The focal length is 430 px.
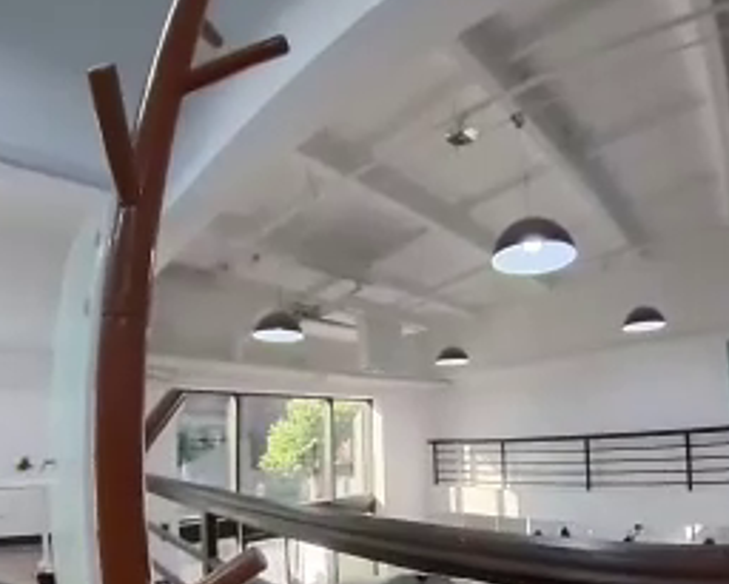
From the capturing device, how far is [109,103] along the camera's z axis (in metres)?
0.247

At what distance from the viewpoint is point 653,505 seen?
4.332 m

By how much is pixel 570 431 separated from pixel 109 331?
645.4 centimetres

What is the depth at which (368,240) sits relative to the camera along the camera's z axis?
16.993ft

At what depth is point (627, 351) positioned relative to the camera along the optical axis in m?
5.231

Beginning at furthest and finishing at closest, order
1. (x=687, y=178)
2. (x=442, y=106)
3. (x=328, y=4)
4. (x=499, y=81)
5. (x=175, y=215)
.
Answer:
(x=687, y=178), (x=442, y=106), (x=499, y=81), (x=175, y=215), (x=328, y=4)

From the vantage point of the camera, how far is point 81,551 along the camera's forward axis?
166.3 centimetres

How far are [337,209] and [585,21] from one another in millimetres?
2855

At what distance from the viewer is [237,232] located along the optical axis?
4806 mm

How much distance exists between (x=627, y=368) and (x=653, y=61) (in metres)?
4.025

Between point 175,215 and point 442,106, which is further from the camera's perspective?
point 442,106

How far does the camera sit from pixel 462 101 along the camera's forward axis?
331.9 cm

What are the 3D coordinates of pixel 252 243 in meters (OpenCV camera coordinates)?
(-1.270, -0.559, 4.918)

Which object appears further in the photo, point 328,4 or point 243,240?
point 243,240

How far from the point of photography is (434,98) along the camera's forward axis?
10.865 feet

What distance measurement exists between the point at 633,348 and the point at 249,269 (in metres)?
5.234

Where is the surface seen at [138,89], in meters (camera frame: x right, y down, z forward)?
(-1.284, -1.163, 2.301)

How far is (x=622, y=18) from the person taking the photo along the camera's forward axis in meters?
2.537

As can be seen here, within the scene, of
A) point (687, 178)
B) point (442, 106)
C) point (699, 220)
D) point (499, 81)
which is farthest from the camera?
point (699, 220)

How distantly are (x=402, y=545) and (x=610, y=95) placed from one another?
12.549ft

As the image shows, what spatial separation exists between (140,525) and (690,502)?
6.108 m

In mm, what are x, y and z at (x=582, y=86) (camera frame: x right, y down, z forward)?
(1693, -1719, 3129)

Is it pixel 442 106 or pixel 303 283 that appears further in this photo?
pixel 303 283
